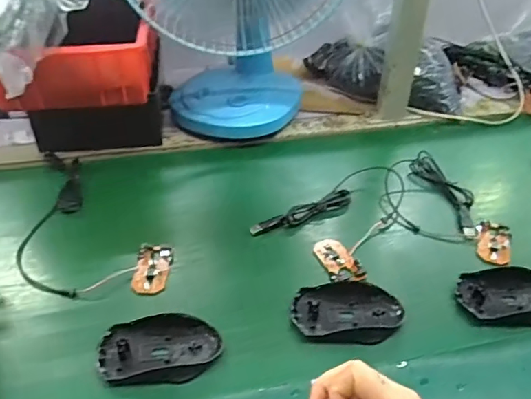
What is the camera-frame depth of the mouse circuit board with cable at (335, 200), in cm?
65.5
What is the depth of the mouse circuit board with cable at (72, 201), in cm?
61.0
